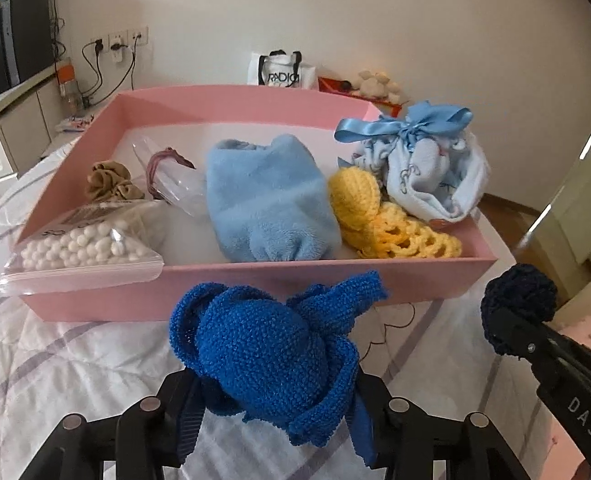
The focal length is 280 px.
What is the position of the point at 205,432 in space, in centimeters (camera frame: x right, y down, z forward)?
(-4.2, 9.0, 10.9)

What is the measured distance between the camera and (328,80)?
47.28 inches

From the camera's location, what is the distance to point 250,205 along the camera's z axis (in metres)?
0.141

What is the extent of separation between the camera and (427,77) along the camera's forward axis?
126.8 cm

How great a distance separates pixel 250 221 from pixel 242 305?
0.059m

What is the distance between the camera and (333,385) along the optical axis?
8.0 centimetres

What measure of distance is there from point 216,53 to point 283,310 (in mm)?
1327

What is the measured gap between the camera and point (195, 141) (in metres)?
0.280

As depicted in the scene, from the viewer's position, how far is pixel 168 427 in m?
0.059

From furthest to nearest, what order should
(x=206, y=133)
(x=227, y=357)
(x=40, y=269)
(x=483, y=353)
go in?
(x=206, y=133) > (x=483, y=353) > (x=40, y=269) > (x=227, y=357)

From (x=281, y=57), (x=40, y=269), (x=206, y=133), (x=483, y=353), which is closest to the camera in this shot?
(x=40, y=269)

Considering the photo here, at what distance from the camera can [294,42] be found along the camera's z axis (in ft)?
3.528

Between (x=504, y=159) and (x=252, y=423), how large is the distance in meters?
2.468

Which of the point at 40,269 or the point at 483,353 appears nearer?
the point at 40,269

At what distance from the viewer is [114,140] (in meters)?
0.254

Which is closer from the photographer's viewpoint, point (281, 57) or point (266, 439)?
point (266, 439)

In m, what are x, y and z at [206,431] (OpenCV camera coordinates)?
(-0.042, 0.090, 0.109)

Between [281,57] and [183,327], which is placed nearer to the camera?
[183,327]

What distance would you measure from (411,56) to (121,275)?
160.4 centimetres

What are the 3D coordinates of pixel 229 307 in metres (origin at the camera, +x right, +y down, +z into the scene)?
(-0.021, 0.021, 0.086)

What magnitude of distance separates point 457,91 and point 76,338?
1.888 metres

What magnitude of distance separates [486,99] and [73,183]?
2.047 m

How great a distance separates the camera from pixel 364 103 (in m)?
0.324
